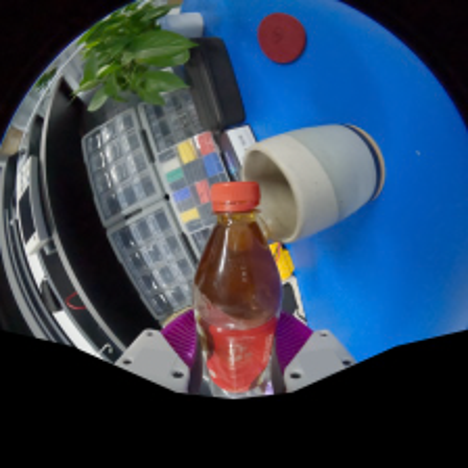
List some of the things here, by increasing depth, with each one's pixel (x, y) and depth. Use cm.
1. white cup: [312, 180]; 9.2 cm
2. small white box: [235, 143]; 29.3 cm
3. yellow plastic object: [186, 151]; 34.5 cm
4. clear plastic organizer box: [189, 164]; 35.2 cm
5. clear plastic organizer box: [124, 180]; 36.7 cm
6. clear plastic organizer box: [174, 122]; 38.1 cm
7. yellow plastic object: [189, 216]; 38.2 cm
8. yellow plastic object: [285, 262]; 38.9 cm
9. clear plastic organizer box: [149, 245]; 40.6 cm

